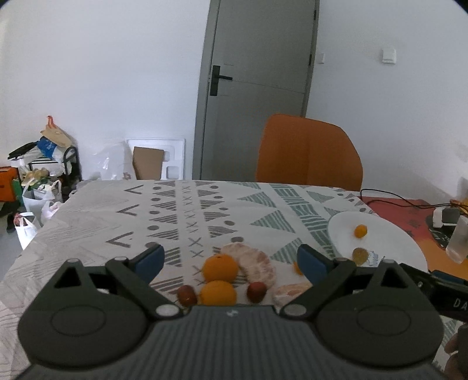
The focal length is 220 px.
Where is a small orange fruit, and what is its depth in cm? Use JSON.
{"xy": [220, 267], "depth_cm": 24.3}
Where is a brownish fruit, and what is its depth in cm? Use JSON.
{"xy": [257, 289], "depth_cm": 23.1}
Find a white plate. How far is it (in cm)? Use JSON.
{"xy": [385, 240], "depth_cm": 34.0}
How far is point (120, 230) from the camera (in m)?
0.31
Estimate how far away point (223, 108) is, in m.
1.57
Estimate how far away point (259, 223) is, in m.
0.38
